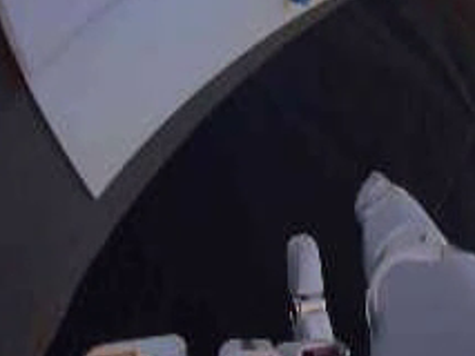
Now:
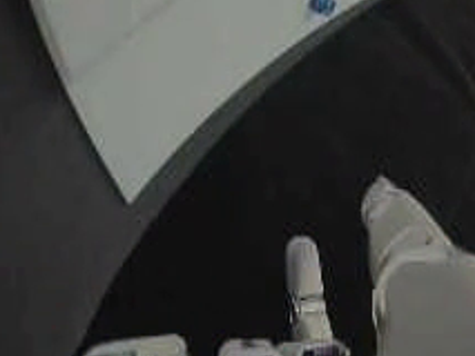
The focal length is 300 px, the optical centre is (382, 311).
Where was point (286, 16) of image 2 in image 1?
[261, 4]
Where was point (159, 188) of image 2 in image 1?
[128, 181]
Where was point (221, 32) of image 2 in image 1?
[190, 19]
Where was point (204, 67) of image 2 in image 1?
[172, 56]
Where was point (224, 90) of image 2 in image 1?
[195, 80]
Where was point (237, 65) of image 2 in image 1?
[208, 54]
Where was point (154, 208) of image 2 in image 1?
[124, 202]
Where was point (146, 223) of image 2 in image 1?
[115, 218]
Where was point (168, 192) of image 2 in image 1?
[139, 186]
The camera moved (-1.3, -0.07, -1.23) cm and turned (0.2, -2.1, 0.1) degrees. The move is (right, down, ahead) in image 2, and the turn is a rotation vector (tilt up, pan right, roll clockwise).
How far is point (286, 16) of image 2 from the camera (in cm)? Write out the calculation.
Same point in image 1: (261, 4)
Lens distortion: too large to triangulate
Depth by eye ≈ 21.9 cm
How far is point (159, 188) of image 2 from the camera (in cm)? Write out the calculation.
Same point in image 1: (128, 181)
Lens distortion: too large to triangulate
Depth by eye ≈ 21.7 cm
